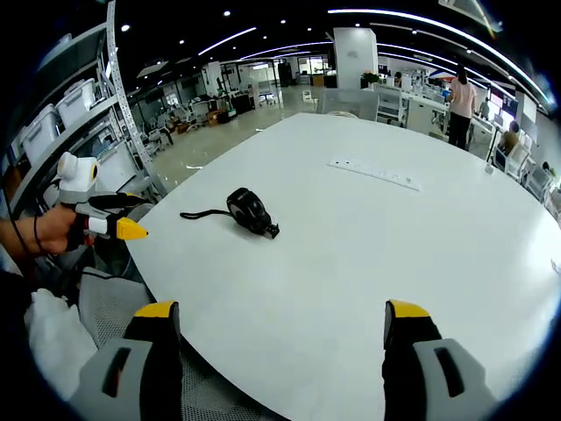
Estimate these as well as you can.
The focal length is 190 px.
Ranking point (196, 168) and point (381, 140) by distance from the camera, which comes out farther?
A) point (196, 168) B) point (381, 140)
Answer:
A
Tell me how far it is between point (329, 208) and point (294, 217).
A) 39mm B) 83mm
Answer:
B
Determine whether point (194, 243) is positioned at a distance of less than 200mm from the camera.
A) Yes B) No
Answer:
B
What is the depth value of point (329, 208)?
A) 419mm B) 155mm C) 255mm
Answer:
A
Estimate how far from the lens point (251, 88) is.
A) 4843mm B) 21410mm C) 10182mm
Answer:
A
